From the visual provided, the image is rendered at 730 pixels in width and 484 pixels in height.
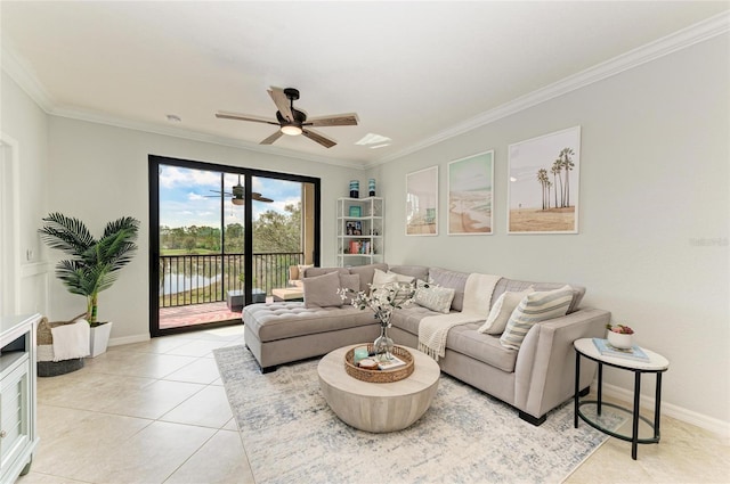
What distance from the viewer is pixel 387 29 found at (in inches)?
81.4

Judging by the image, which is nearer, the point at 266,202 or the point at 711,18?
the point at 711,18

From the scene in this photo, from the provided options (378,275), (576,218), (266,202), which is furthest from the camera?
(266,202)

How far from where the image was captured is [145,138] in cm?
391

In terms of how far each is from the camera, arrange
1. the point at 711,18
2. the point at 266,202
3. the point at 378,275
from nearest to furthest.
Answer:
the point at 711,18
the point at 378,275
the point at 266,202

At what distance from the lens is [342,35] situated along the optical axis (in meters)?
2.13

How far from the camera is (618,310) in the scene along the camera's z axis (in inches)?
99.0

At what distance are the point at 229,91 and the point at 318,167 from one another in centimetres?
240

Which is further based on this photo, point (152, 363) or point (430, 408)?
point (152, 363)

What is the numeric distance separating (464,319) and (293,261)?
3.48m

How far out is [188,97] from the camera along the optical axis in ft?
10.2

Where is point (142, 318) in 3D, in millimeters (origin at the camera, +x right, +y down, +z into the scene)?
(-2871, 984, 3896)

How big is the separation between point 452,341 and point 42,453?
2.87 meters

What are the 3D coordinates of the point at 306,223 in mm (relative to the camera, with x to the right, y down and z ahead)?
(-1083, -336, 5578)

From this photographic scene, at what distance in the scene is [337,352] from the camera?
2561 millimetres

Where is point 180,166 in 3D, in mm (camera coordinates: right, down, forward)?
(-2549, -1042, 4188)

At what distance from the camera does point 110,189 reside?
3711 millimetres

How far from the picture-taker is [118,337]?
12.3 feet

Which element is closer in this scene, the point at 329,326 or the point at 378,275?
the point at 329,326

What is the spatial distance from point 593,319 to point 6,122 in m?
4.99

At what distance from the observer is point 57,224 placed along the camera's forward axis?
339 cm

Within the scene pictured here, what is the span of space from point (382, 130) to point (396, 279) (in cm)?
200

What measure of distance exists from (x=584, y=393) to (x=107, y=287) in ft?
16.5
